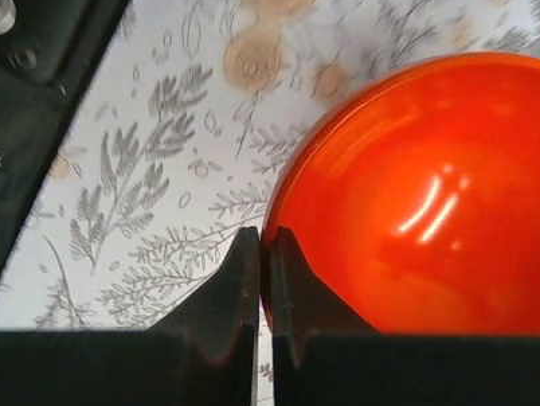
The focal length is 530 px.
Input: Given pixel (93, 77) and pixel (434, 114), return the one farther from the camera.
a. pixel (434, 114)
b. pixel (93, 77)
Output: b
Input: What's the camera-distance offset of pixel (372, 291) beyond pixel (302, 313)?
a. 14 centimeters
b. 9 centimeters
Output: b
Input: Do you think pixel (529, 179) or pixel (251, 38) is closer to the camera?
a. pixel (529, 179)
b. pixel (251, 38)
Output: a
